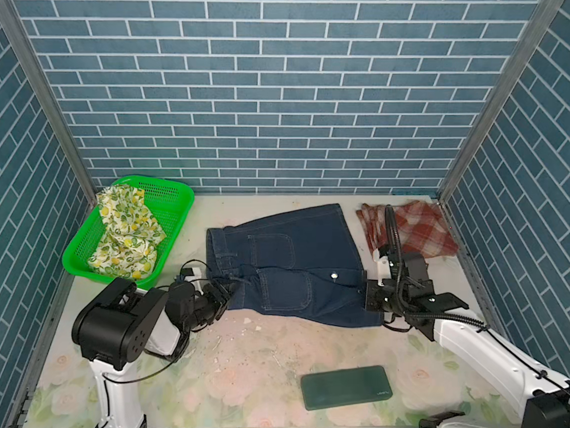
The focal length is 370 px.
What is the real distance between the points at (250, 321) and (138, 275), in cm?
32.6
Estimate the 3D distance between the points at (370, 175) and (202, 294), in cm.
69.3
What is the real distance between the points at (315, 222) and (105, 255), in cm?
63.2
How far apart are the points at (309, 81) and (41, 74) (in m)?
0.691
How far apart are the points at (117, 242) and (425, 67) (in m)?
0.951
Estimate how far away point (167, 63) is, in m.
0.932
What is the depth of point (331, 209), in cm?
119.2
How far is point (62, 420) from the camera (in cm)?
80.1
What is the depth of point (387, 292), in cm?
75.5
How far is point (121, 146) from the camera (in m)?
1.130
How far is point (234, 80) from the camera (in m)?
0.966
